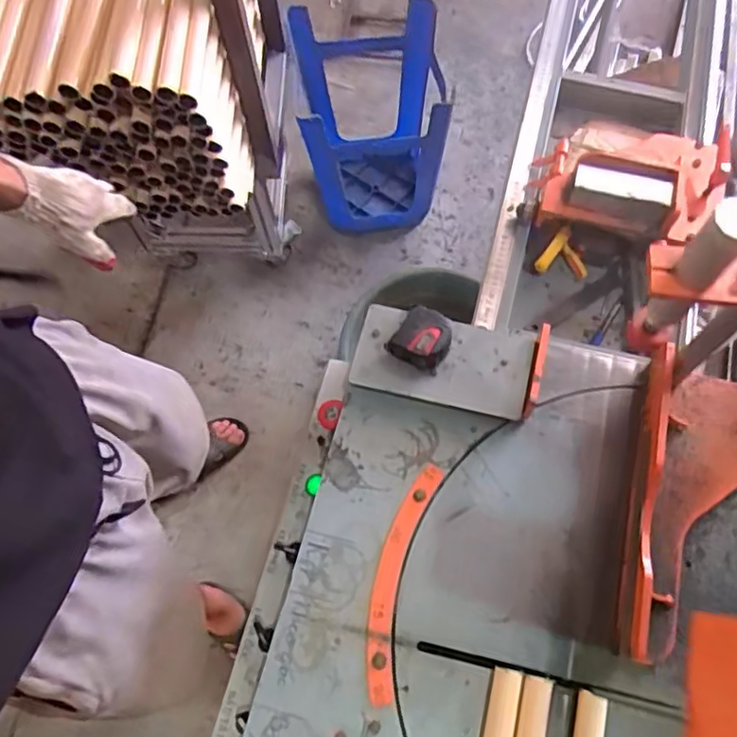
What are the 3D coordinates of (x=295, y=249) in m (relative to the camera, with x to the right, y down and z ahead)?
(-0.182, -0.303, 1.645)

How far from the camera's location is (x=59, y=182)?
2.108 feet

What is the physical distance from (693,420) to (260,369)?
103.4 cm

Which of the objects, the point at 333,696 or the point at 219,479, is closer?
the point at 333,696

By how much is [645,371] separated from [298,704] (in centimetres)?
53.2

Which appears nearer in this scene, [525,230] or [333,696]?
[333,696]

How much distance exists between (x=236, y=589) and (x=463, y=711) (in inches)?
31.16

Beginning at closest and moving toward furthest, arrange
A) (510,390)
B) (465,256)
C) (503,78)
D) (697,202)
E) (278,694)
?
(278,694)
(510,390)
(697,202)
(465,256)
(503,78)

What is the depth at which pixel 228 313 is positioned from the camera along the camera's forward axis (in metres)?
1.582

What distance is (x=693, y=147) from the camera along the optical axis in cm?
86.2

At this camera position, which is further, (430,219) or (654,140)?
(430,219)

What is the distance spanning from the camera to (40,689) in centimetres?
57.2

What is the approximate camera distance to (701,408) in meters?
0.715

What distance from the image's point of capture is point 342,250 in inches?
65.20

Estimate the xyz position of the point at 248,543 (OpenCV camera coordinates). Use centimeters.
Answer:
(-25.1, 37.1, 135.4)

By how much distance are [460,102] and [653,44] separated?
0.586 metres

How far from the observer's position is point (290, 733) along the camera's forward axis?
24.11 inches

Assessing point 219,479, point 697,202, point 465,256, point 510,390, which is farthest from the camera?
point 465,256

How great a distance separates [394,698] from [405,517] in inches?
7.07

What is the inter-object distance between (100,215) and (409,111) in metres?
1.103

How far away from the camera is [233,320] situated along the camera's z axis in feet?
5.168

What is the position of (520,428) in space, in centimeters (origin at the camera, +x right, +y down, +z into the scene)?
(17.8, 6.9, 72.0)

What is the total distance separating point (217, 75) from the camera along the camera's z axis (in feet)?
3.504
